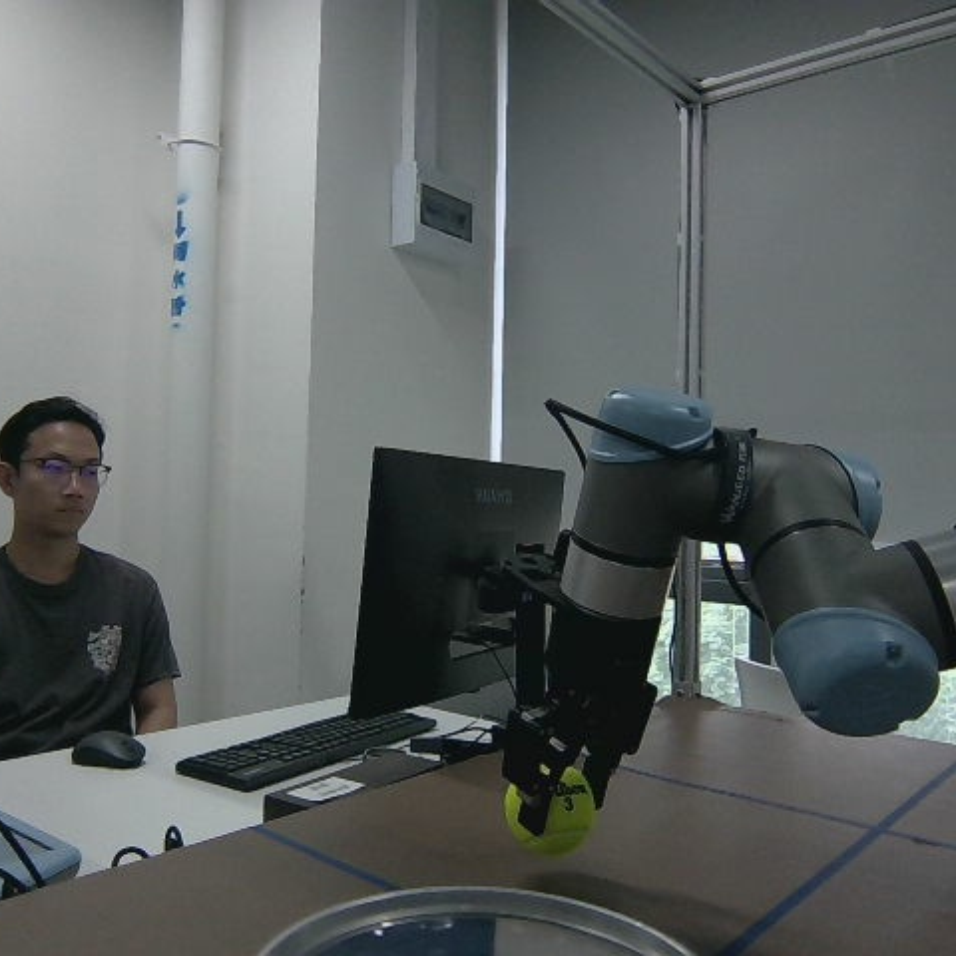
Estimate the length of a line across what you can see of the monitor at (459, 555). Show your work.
Real span ≈ 31.3 cm
Opposite edges: (446, 698), (469, 458)
Span in the image = √((469 - 446)² + (698 - 458)²) = 241 px
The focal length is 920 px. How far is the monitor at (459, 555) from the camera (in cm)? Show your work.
Distance from the camera = focal length · real span / span in the image = 920 · 31.3 / 241 = 119.5 cm
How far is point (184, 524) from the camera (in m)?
2.515
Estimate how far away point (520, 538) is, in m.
1.343
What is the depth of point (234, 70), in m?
2.594
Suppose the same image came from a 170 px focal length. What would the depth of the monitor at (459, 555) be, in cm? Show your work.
Distance from the camera = focal length · real span / span in the image = 170 · 31.3 / 241 = 22.1 cm
